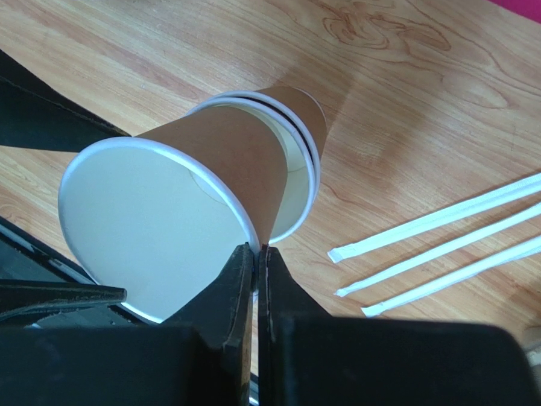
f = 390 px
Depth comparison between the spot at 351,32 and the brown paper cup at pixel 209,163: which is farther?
the spot at 351,32
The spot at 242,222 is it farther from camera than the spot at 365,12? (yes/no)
no
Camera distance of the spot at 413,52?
approx. 257 millimeters
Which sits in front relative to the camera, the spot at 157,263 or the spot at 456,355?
the spot at 456,355
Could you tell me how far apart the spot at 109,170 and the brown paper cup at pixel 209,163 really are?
approx. 49 millimeters
